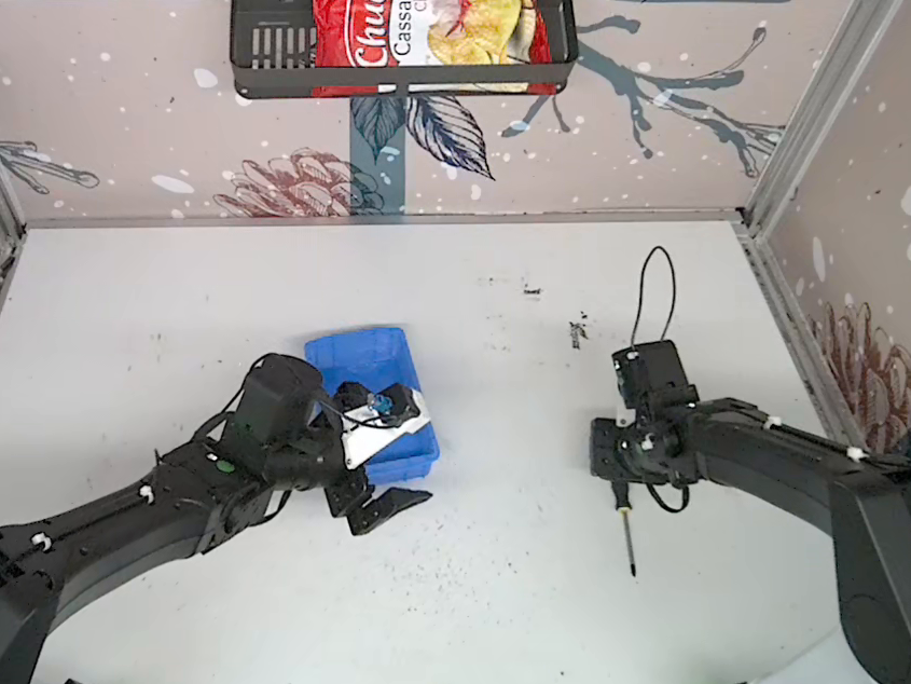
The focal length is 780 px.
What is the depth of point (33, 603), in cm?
44.0
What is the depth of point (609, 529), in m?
0.922
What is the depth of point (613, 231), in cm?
125.8
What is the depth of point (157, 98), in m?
1.099
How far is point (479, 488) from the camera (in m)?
0.946
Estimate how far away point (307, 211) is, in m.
1.268
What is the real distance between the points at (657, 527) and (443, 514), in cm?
24.8
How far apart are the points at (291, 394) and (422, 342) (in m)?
0.454
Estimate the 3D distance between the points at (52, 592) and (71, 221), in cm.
91.7
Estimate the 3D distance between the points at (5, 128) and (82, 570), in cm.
83.5
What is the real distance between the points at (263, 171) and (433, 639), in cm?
70.9
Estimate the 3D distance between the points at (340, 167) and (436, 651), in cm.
69.2
